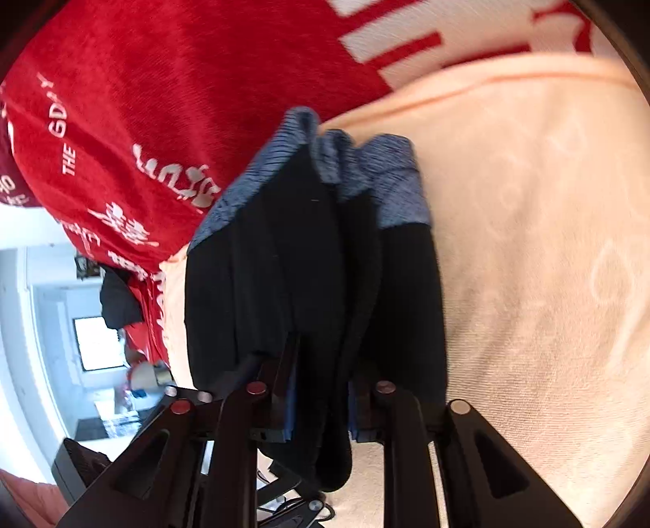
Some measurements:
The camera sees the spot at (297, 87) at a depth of 138 mm.
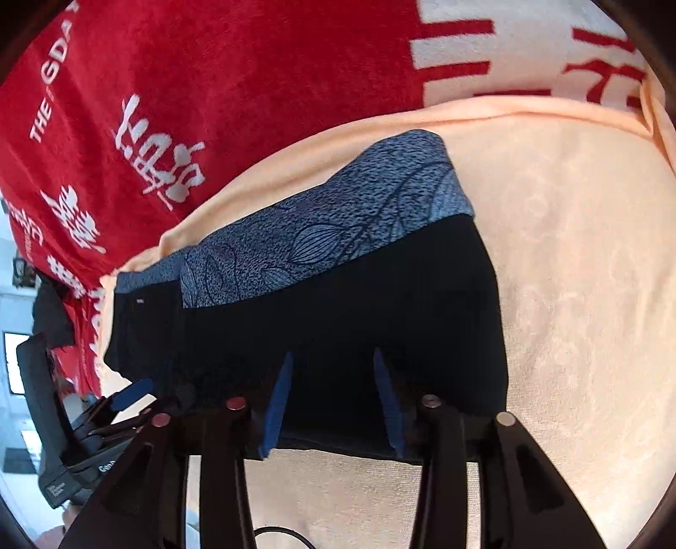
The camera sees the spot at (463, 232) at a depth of 124 mm.
